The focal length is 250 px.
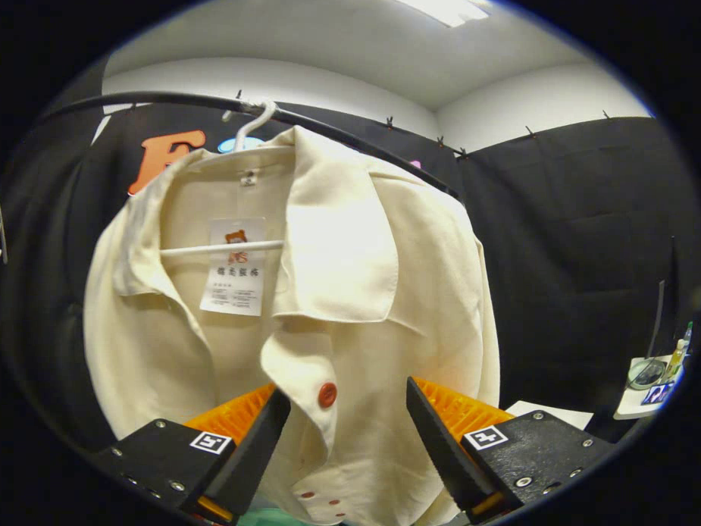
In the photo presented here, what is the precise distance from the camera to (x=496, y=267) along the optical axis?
117.3 cm

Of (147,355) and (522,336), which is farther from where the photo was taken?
(522,336)

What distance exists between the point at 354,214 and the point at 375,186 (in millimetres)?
42

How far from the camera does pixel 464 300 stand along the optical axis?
140mm

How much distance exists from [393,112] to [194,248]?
2.737 meters

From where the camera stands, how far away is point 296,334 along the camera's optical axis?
12.3 centimetres

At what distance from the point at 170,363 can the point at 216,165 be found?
0.738ft

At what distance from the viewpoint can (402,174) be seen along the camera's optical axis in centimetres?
18.5

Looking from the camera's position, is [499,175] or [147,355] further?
[499,175]

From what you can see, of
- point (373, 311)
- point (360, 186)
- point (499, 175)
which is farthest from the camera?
point (499, 175)

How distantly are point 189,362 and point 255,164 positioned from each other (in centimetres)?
22.4

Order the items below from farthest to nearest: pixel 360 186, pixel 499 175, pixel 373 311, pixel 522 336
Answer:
pixel 499 175
pixel 522 336
pixel 360 186
pixel 373 311

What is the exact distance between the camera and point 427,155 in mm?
1256

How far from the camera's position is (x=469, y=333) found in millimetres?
135

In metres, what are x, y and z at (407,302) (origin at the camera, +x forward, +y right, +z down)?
(0.163, 0.040, 0.031)

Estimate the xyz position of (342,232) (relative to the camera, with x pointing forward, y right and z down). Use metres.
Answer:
(0.150, -0.005, -0.022)

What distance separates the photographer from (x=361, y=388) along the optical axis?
0.164m

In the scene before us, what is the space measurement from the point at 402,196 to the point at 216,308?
0.182 metres

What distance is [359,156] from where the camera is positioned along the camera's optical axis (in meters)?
0.185

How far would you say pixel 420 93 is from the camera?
215.2 centimetres

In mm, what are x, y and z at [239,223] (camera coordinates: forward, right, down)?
(195, -97, -40)

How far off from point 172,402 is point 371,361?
0.699ft

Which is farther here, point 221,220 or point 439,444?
point 221,220
